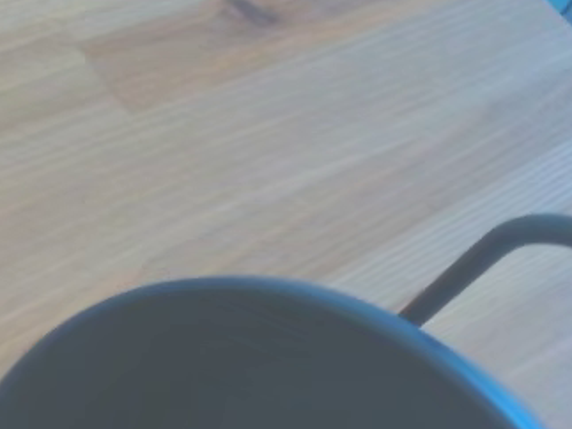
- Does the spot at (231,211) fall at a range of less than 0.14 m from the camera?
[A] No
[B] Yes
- A
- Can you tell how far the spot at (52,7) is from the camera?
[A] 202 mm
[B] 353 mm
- B
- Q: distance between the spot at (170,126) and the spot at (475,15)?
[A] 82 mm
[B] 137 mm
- B
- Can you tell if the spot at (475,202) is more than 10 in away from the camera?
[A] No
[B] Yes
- B
